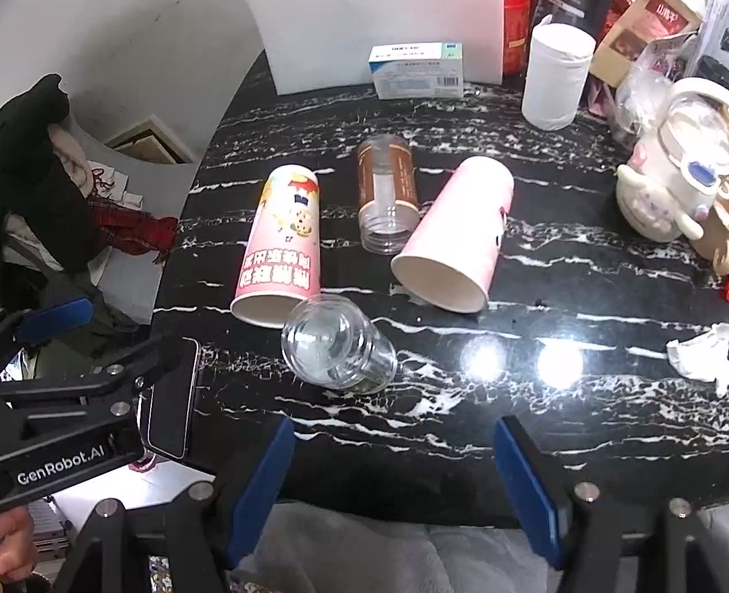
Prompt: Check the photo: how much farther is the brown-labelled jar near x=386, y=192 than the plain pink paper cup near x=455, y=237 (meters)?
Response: Taking the plain pink paper cup near x=455, y=237 as the reference, the brown-labelled jar near x=386, y=192 is farther away by 0.056 meters.

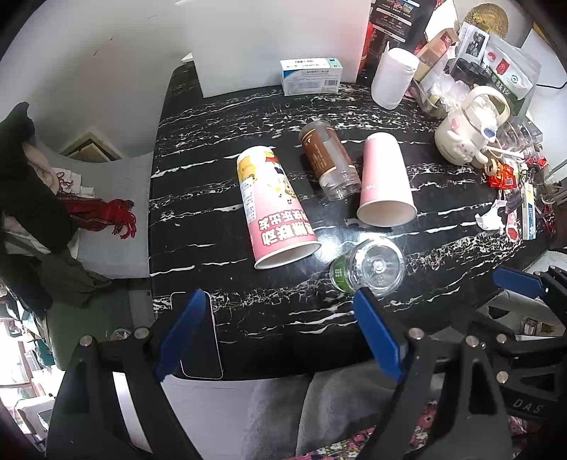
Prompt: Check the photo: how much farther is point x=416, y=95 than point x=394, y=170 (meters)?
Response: Taking point x=394, y=170 as the reference, point x=416, y=95 is farther away by 0.111 meters.

